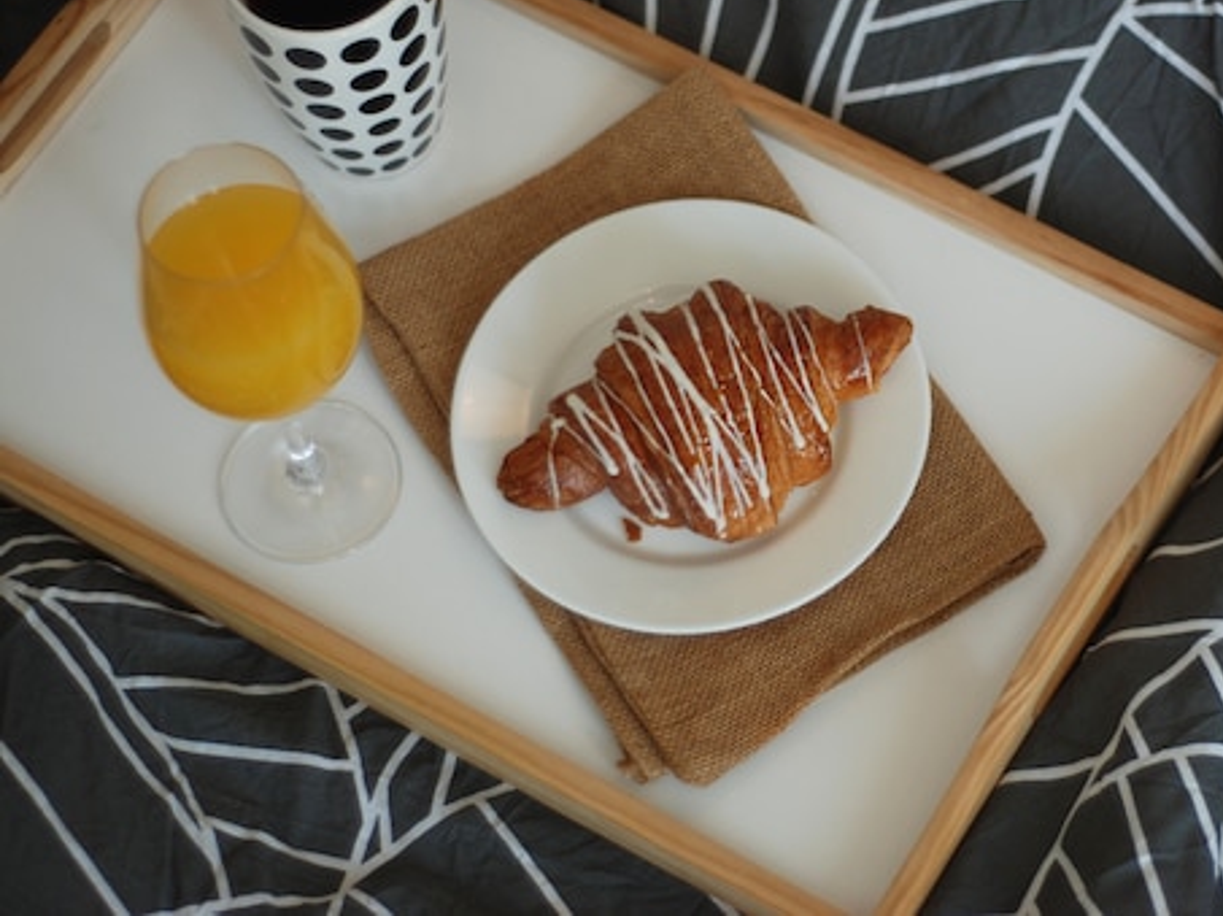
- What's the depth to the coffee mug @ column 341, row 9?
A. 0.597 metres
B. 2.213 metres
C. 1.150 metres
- C
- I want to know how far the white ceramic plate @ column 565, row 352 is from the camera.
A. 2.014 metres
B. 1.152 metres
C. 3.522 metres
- B
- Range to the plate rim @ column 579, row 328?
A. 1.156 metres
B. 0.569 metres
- A
